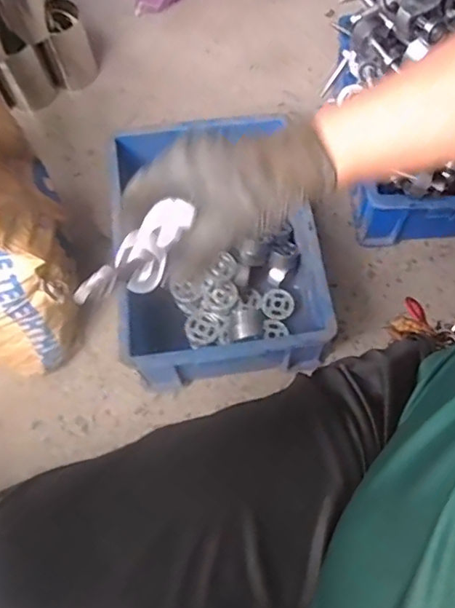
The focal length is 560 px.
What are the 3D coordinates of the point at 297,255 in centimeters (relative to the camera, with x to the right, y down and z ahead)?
(11.7, -7.7, 89.1)

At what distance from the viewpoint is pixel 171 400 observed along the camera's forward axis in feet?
2.853

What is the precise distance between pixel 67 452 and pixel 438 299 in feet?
2.095

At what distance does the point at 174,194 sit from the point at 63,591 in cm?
26.0

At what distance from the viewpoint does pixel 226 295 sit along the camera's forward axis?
870 mm

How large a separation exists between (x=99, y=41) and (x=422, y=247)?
30.44 inches

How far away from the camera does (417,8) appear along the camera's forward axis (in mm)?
607

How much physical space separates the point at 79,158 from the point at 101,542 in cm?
84.2

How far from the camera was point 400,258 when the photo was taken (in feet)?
3.089

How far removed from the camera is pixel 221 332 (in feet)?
2.818

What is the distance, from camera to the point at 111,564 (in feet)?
1.134

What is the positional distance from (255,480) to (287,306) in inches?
19.03

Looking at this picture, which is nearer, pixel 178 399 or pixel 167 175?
pixel 167 175

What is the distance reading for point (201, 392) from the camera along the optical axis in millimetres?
871

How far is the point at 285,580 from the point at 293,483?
8.0 centimetres

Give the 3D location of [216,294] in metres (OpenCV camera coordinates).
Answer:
(-0.013, -0.013, 0.873)

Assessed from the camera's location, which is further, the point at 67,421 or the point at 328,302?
the point at 67,421

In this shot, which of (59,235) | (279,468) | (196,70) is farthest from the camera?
(196,70)

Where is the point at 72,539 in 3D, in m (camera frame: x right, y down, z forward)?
(-0.093, 0.144, 0.345)

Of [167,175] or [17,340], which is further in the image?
[17,340]

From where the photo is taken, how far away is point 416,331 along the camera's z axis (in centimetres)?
53.7

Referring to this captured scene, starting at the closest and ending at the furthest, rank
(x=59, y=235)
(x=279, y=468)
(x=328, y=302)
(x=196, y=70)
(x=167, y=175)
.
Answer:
(x=167, y=175) < (x=279, y=468) < (x=328, y=302) < (x=59, y=235) < (x=196, y=70)

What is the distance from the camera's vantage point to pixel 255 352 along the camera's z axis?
0.754m
